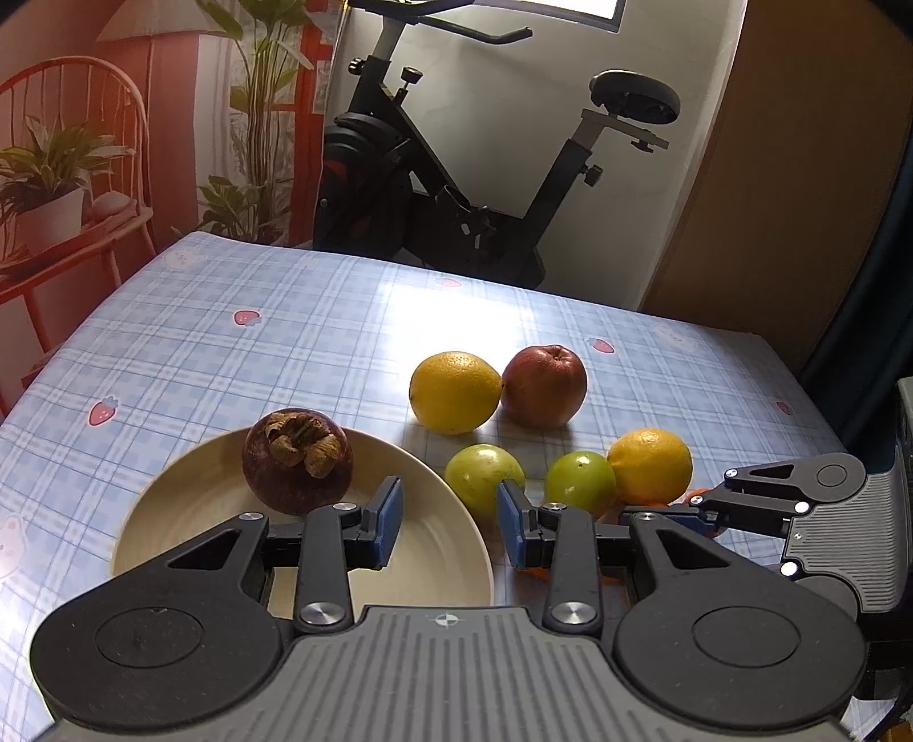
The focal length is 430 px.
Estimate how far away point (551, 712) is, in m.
0.04
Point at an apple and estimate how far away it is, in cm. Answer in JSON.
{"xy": [543, 392], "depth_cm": 28.7}
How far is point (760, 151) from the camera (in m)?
0.41
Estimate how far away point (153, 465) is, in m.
0.23
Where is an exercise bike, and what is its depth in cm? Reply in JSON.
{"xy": [372, 212], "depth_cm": 112.7}
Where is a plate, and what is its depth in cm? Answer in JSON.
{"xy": [439, 560], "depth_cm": 21.5}
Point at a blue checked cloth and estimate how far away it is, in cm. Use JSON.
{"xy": [223, 333], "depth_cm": 33.6}
